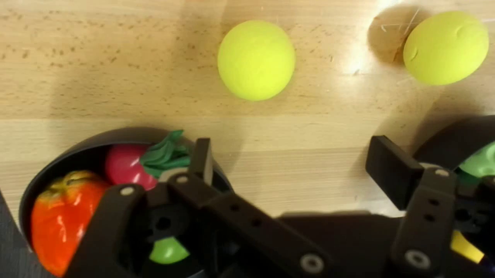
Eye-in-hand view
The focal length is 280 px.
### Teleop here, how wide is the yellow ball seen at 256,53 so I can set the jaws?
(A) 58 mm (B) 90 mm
(A) 58 mm

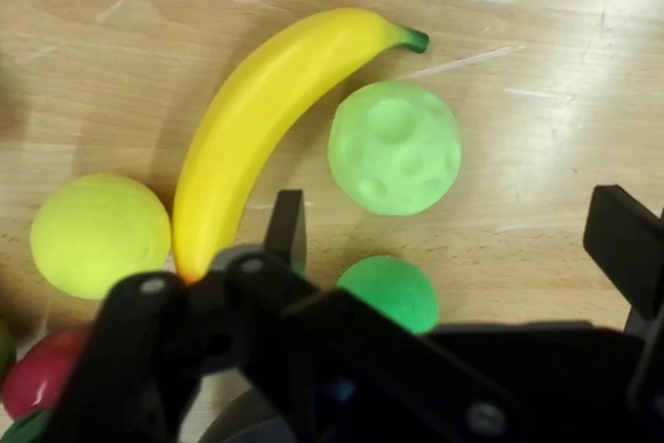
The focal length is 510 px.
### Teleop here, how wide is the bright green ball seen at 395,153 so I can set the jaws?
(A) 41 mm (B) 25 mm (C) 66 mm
(C) 66 mm

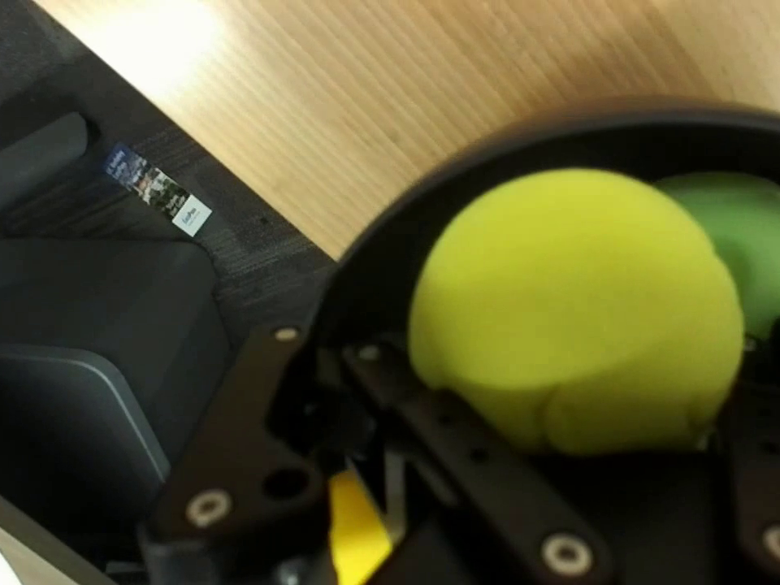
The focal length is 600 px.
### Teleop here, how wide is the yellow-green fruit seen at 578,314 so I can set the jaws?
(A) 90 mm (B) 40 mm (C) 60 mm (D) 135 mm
(C) 60 mm

